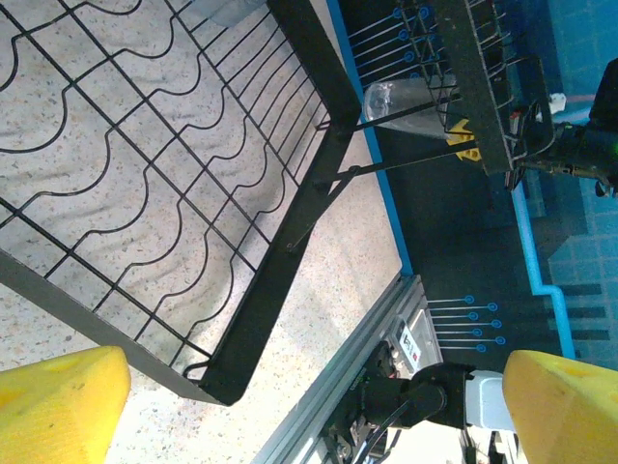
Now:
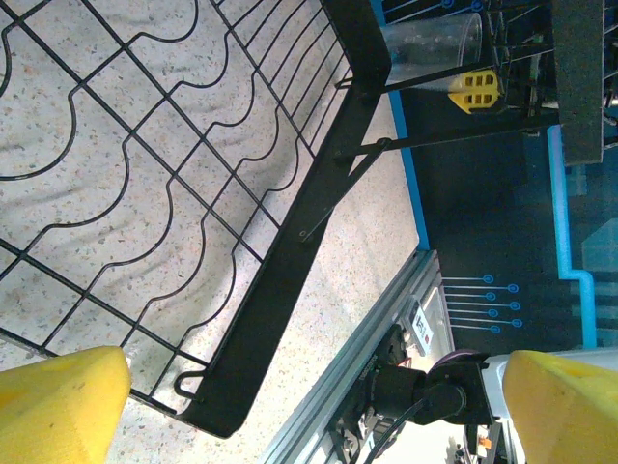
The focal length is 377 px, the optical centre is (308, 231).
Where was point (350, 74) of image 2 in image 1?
[327, 118]
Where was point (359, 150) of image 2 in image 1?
[335, 177]
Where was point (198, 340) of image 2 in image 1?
[202, 339]
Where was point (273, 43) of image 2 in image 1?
[261, 94]
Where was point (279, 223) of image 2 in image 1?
[270, 240]
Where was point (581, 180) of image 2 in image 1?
[540, 203]
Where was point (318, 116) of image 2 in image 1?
[300, 152]
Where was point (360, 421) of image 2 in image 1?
[352, 428]
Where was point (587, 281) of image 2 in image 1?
[558, 296]
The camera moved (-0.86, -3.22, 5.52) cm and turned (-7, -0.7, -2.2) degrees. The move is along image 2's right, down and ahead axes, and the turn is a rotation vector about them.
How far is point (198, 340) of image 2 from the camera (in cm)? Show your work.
Same point in image 1: (202, 339)
Lens distortion: small
Without the rotation = (202, 339) rotated by (7, 0.7, 2.2) degrees = (207, 286)
Parallax in y = 286 - 340 = -54 px
Pixels from centre = 286 - 231 = 55 px
Depth = (focal length * move down - pixels from centre * move ahead) / parallax = (377 * (-3.22) - 55 * 5.52) / (-54) = (-1213.94 - 303.6) / (-54) = -1517.54 / (-54) = 28.1 cm
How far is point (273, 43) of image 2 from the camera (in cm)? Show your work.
Same point in image 1: (261, 94)
Lens distortion: small
Without the rotation = (261, 94) rotated by (7, 0.7, 2.2) degrees = (270, 38)
Parallax in y = 38 - 43 = -5 px, too small to triangulate
Estimated depth: about 36.7 cm
